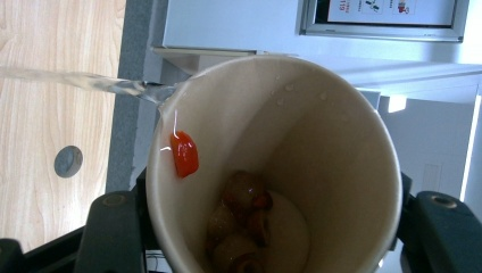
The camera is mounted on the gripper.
Estimate the actual length of the red scrap. Answer in cm. Answer: About 1.6 cm, I think.
How far is the red scrap from me, looking through this camera? Answer in cm. Answer: Looks like 8.6 cm.
